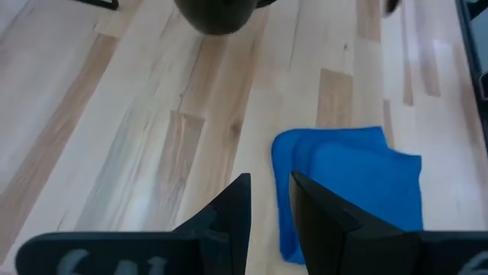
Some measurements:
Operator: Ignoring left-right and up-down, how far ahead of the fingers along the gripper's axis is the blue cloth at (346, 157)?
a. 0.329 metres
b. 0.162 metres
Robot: b.
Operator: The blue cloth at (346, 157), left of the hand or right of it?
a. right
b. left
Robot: a.
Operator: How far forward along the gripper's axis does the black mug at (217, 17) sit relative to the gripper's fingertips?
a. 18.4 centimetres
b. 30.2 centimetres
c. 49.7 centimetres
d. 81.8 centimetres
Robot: a.
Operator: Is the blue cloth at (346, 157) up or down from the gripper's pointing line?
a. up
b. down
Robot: b.
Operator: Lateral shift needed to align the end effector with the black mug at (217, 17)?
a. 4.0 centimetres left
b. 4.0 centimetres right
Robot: a.
